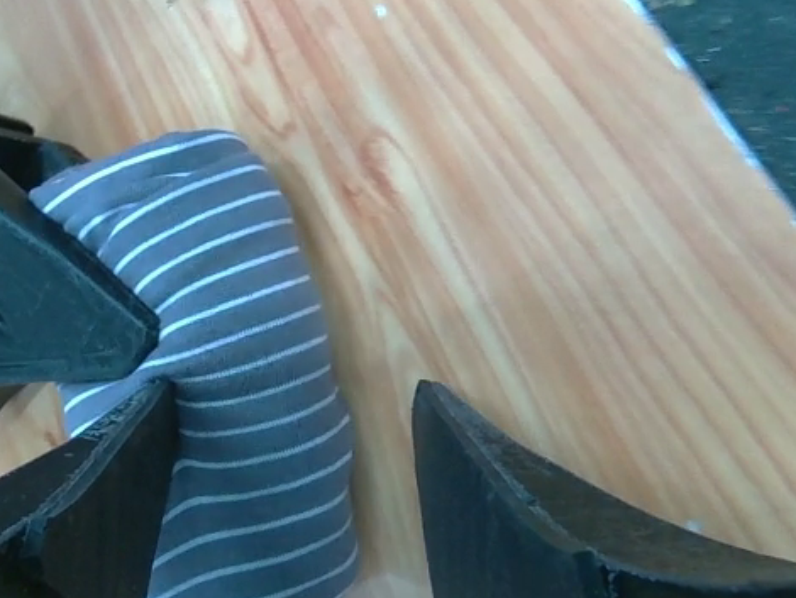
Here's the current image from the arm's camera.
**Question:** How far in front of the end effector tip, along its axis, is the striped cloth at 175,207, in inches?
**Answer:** 1.1

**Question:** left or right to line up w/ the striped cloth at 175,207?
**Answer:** left

